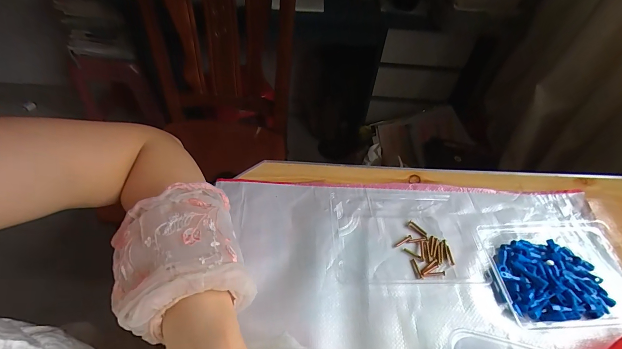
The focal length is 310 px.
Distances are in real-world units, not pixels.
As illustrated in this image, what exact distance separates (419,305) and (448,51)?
1.00m

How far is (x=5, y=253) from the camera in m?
0.45

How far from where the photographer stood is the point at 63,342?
0.909 feet

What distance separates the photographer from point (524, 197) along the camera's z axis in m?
0.45

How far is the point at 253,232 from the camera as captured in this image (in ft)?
1.25

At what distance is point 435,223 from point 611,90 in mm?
592

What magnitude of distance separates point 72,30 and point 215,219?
124.9cm

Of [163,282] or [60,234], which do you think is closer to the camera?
[163,282]

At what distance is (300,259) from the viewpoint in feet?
1.20

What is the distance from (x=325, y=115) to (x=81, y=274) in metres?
1.17

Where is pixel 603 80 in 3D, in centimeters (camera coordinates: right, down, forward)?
(63.5, -20.5, 66.2)

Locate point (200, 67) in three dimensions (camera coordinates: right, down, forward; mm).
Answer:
(-371, -357, 1020)

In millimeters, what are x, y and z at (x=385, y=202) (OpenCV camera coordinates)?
(103, 39, 422)

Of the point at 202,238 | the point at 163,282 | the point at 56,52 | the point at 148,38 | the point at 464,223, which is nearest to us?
the point at 163,282

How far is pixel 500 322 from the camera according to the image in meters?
0.33

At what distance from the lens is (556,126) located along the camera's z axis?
750 millimetres

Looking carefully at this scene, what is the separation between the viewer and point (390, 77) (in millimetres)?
1179

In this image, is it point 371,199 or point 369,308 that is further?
point 371,199

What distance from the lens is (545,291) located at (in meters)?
0.34

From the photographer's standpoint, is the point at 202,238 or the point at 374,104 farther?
the point at 374,104

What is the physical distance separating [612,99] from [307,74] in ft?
3.34

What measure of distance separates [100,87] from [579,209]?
1.60 m

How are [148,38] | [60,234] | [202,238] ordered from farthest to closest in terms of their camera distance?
[148,38]
[60,234]
[202,238]
